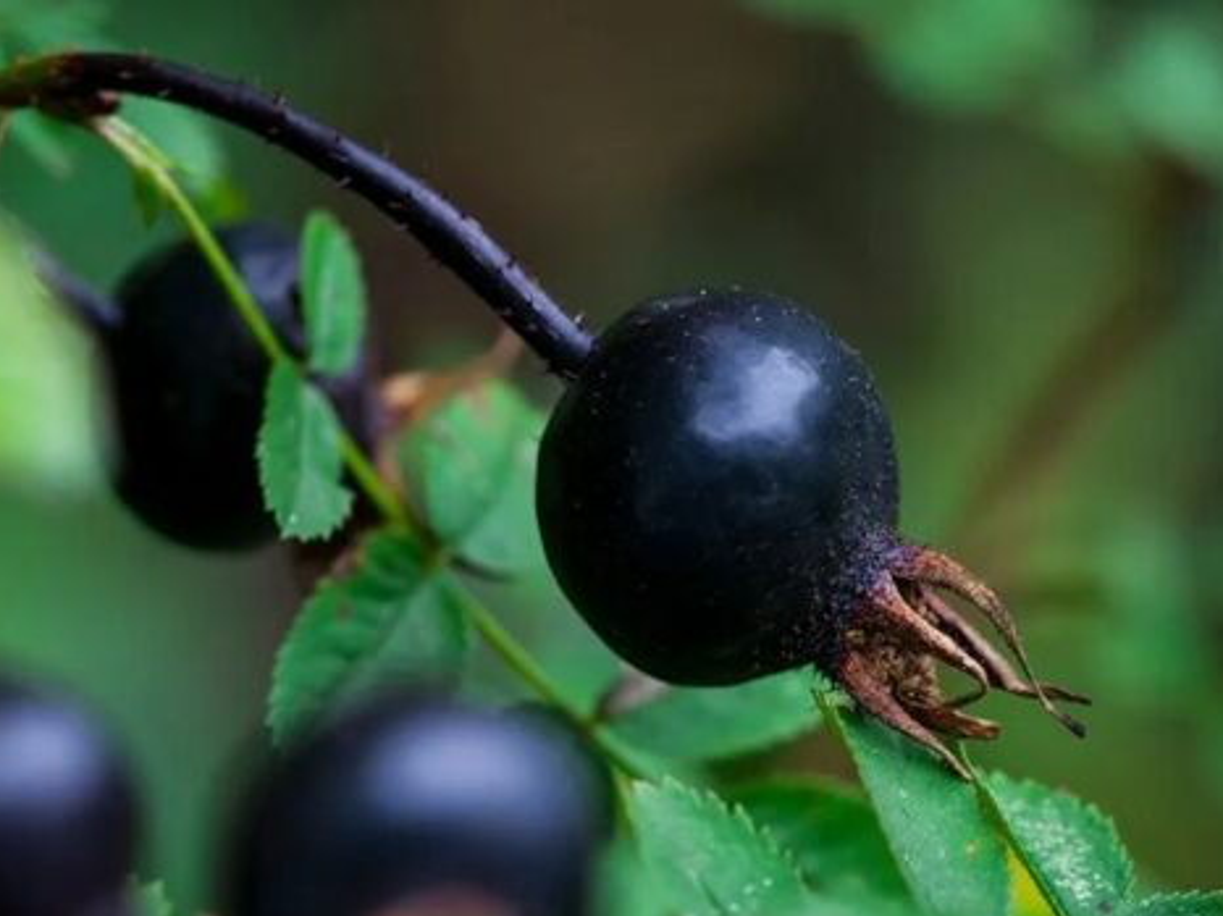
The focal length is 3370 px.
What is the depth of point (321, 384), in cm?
13.5
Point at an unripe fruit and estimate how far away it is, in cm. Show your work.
Location: (757, 518)
Edge pixels: (583, 366), (1077, 728)
Size in the image = √((1077 - 583)² + (728 - 366)²) = 612 px
True size ≈ 2.1 cm
Distance from the camera = focal length × true size / size in the image = 3370 × 2.1 / 612 = 11.6 cm
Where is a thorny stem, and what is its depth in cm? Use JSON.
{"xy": [303, 143], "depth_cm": 12.2}
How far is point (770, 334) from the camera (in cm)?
11.6
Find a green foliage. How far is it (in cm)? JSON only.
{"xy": [932, 833], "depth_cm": 11.5}
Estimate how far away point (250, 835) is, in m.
0.11
